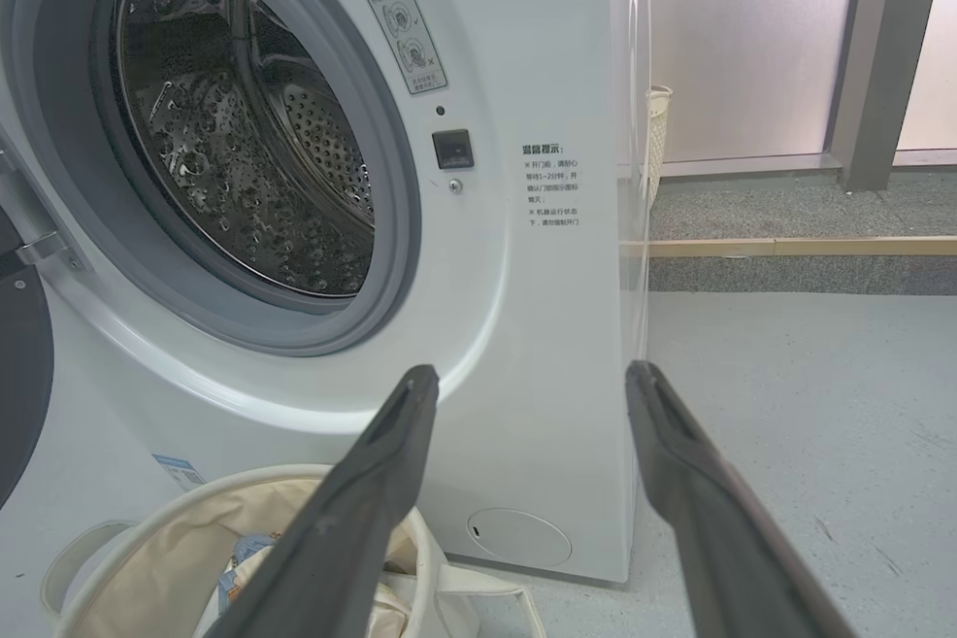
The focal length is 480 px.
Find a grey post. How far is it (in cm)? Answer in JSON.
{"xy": [874, 69], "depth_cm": 90.8}
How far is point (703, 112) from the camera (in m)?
1.15
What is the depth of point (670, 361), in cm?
82.5
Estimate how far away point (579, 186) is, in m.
0.27
